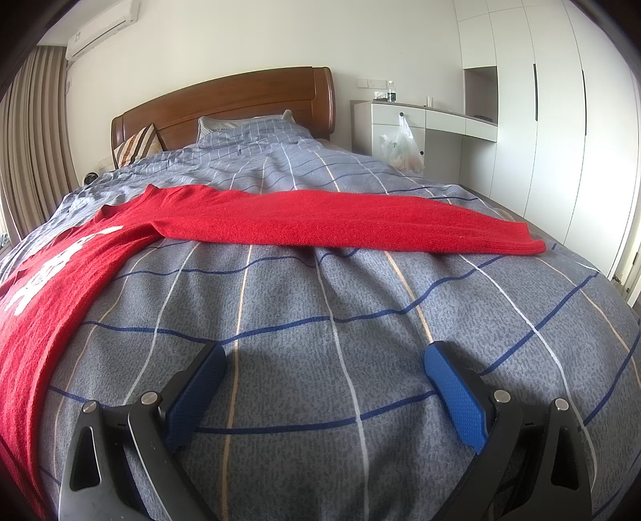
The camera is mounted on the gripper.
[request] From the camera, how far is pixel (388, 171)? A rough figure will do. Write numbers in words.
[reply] twenty-nine centimetres
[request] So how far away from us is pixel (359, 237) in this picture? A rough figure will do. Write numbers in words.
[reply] fifteen centimetres
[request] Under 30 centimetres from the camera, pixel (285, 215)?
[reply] yes
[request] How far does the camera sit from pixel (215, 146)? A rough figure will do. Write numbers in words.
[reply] one hundred thirteen centimetres
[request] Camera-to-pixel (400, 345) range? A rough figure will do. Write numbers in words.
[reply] ten centimetres
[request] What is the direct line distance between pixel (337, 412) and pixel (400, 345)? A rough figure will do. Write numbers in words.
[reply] four centimetres
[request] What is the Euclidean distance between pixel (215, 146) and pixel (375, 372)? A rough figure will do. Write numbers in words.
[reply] one hundred forty-two centimetres
